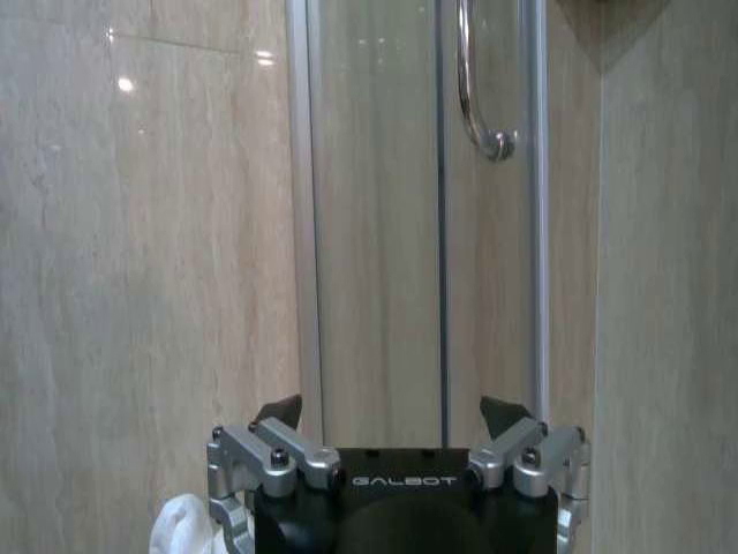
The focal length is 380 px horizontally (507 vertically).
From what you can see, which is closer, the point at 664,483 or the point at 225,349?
the point at 225,349

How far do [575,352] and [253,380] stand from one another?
89.5 centimetres

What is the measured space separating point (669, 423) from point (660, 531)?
228 millimetres

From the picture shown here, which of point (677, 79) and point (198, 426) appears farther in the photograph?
point (677, 79)

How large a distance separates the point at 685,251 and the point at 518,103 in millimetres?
868

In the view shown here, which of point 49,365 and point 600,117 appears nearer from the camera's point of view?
point 49,365

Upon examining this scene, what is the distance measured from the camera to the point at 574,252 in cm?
103.9

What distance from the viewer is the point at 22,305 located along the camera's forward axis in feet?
1.725

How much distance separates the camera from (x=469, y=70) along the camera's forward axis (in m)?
0.285

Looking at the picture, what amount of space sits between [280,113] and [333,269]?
22.6 centimetres

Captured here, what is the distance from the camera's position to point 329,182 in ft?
2.167

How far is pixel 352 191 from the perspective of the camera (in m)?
0.627

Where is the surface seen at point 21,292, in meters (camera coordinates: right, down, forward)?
(-0.488, 0.011, 0.524)

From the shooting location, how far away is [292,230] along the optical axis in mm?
682

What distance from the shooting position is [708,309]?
85.0cm

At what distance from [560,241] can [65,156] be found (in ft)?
3.420

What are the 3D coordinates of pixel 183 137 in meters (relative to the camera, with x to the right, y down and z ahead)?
(-0.299, -0.173, 0.599)

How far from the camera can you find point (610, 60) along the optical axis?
1009 mm

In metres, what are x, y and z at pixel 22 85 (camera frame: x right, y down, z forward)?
(-0.472, -0.200, 0.512)

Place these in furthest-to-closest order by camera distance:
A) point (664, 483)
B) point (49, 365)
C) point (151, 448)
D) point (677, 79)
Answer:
point (664, 483), point (677, 79), point (151, 448), point (49, 365)

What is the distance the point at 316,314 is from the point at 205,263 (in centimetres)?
19.5

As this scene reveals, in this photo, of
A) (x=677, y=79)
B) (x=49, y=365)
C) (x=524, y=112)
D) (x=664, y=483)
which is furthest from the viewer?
(x=664, y=483)

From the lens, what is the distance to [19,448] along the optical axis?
0.534 m
